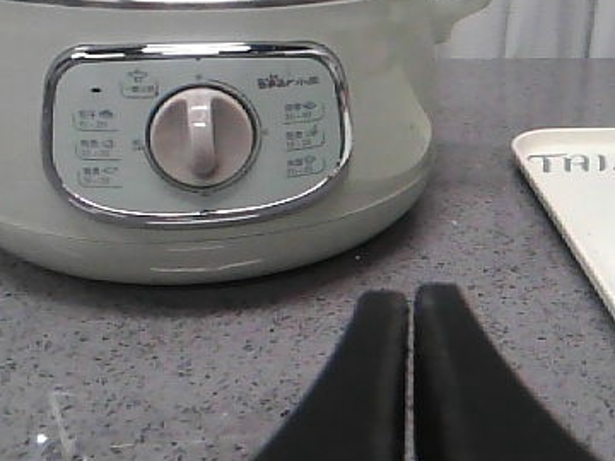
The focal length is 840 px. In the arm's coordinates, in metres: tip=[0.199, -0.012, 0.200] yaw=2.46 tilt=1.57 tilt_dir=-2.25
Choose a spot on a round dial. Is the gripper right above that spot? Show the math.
Round dial: at (199, 137)
Going straight down, the gripper lands: below the image
Offset right in the image ≈ -0.073 m
Offset up in the image ≈ 0.195 m
Image right, in the arm's axes = (cos(yaw), sin(yaw)) = (cos(2.46), sin(2.46)) = (-0.777, 0.630)
Image up, in the arm's axes = (-sin(yaw), cos(yaw)) = (-0.630, -0.777)
Move = offset right * image right + offset up * image up = -0.073 * (-0.777, 0.630) + 0.195 * (-0.630, -0.777) = (-0.066, -0.198) m
Goal = tip + move = (0.199, -0.012) + (-0.066, -0.198) = (0.133, -0.210) m
Length of the move = sqrt((-0.066)^2 + (-0.198)^2) = 0.209 m
Lined up (within 0.02 m)? 0.209 >= 0.02, so no
